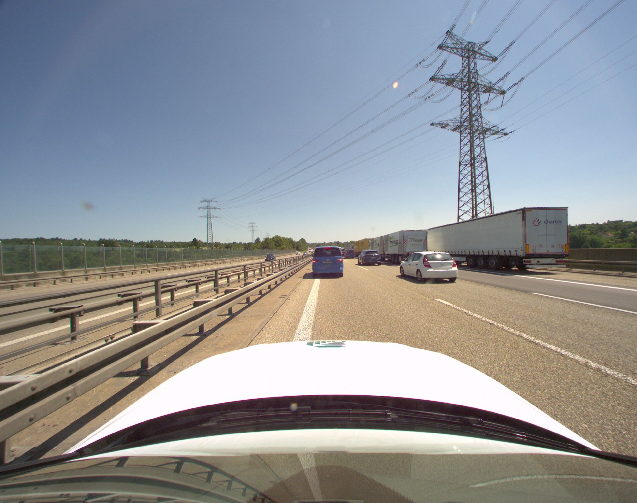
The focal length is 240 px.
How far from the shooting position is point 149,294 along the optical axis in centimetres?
586

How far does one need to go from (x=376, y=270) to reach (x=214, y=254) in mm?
43006

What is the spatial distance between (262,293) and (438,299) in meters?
5.81

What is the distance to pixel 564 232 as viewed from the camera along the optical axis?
1386cm

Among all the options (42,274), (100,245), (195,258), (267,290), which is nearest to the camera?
(267,290)

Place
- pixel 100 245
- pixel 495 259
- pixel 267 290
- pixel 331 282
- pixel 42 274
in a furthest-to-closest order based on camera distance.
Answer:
pixel 100 245 > pixel 42 274 > pixel 495 259 > pixel 331 282 > pixel 267 290

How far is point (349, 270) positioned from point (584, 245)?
46.6 ft

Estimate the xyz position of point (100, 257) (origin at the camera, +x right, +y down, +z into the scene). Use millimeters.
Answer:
(-23858, 810, 25612)

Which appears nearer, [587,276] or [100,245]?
[587,276]

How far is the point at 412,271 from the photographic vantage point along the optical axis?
12.5m

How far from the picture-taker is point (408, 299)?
7473 millimetres

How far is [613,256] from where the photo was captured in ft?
45.9

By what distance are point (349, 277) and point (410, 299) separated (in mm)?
6561

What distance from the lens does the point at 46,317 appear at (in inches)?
145

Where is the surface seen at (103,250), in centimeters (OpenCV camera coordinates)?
(-2356, 5, 2563)

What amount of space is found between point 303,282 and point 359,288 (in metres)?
3.37

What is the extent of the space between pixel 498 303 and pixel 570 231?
12.2 metres

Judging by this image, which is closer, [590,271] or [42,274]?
[590,271]

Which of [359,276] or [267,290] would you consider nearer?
[267,290]

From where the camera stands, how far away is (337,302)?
24.0 feet

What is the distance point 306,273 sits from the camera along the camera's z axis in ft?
55.1

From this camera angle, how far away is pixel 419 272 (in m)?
11.7

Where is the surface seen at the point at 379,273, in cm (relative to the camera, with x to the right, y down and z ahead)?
(380, 159, 1600)
